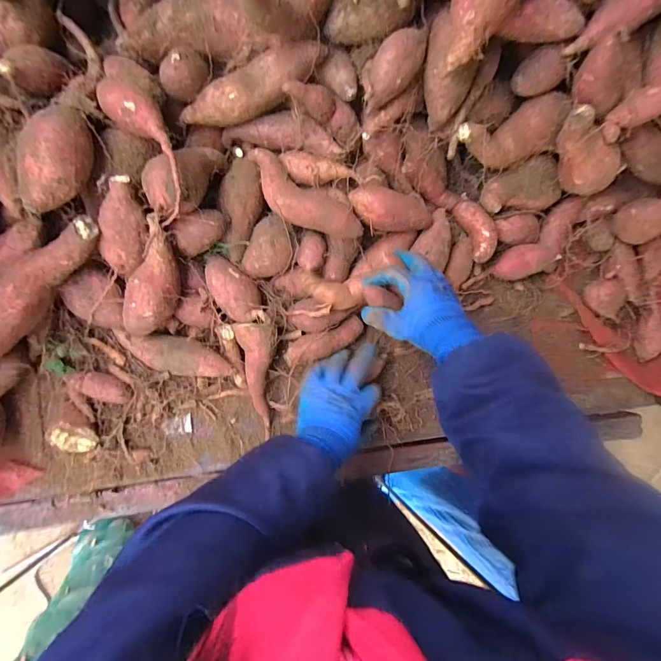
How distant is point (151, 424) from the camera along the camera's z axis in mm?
512

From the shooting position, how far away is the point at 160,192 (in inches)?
16.25

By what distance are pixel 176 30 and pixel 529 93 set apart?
44.1 centimetres

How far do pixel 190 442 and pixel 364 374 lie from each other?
0.258m

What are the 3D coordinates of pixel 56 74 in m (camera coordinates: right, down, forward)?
(-0.291, -0.272, 0.405)

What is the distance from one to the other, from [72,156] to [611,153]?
630mm

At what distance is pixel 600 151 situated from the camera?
48.7 cm

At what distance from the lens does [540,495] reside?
304mm

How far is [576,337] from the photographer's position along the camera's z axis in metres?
0.622

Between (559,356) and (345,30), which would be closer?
(345,30)

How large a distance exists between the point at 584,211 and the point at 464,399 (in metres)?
0.433

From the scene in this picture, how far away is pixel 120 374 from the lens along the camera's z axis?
49.3 cm

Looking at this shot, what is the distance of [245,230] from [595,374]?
2.010 feet

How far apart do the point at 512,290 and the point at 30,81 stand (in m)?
0.666

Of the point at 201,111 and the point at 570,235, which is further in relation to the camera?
the point at 570,235

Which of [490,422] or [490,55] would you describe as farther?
[490,55]

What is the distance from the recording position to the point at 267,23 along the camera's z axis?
0.381 m

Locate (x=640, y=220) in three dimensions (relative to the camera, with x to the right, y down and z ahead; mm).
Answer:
(441, -157, 542)

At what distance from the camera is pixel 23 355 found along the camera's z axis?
47.1 centimetres

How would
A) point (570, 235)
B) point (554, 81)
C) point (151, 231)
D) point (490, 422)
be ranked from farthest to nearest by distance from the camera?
point (570, 235), point (554, 81), point (151, 231), point (490, 422)

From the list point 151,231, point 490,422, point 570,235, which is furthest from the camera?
point 570,235

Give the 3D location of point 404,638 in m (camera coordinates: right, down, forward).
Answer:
(0.038, 0.161, 0.199)

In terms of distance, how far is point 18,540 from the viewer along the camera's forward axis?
109.8 centimetres
